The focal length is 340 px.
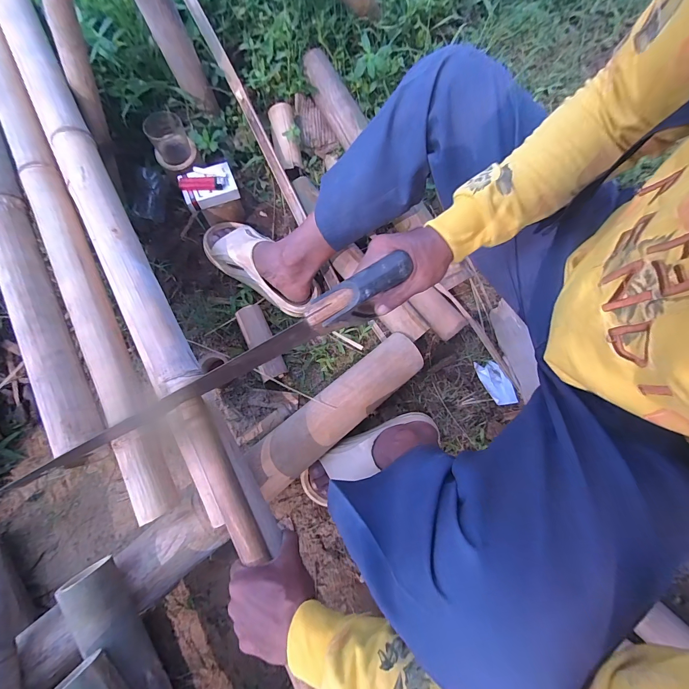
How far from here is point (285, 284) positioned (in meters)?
0.636

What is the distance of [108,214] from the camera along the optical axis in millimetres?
474

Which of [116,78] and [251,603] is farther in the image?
[116,78]

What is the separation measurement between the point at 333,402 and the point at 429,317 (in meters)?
0.255

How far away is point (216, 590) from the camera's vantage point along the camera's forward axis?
0.576 metres

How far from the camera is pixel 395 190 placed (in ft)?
1.643

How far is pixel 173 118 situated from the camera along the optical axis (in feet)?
2.092

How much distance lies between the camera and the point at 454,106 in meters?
0.422

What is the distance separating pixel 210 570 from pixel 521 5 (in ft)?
4.554

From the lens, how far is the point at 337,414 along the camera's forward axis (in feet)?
1.871

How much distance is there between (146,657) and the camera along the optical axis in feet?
1.374

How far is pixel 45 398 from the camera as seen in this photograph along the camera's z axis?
0.436 meters

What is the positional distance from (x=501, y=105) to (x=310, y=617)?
0.608 metres

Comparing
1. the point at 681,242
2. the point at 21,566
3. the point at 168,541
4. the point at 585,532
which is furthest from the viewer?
the point at 21,566

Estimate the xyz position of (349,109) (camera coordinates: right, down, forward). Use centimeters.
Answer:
(1.0, -50.0, 71.4)

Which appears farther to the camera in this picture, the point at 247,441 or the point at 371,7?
the point at 371,7

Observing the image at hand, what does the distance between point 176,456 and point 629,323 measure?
27.55 inches

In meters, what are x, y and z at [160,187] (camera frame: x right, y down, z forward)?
(-0.388, -0.331, 0.706)

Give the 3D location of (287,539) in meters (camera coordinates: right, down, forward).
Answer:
(-0.070, 0.240, 0.412)

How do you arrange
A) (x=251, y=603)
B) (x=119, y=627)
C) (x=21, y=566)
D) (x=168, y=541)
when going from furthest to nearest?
(x=21, y=566) → (x=168, y=541) → (x=119, y=627) → (x=251, y=603)

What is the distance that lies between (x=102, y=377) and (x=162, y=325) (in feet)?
0.400

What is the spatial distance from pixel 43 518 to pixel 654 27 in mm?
1027

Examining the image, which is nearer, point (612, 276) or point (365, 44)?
point (612, 276)
